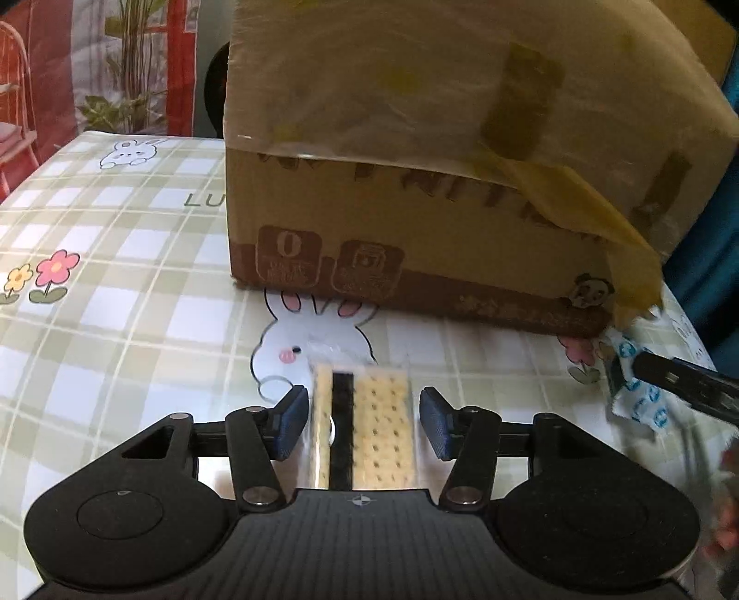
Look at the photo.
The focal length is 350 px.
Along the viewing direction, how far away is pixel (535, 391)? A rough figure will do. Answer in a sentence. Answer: I'd estimate 9 inches.
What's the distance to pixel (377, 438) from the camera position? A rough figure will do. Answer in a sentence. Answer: I'd say 6 inches.
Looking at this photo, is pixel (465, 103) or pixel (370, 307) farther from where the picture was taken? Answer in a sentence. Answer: I think pixel (370, 307).
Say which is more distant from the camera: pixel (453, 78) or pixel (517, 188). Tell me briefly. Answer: pixel (517, 188)
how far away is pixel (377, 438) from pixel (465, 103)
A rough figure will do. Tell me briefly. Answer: Looks like 6 inches.
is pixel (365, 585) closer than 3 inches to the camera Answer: yes
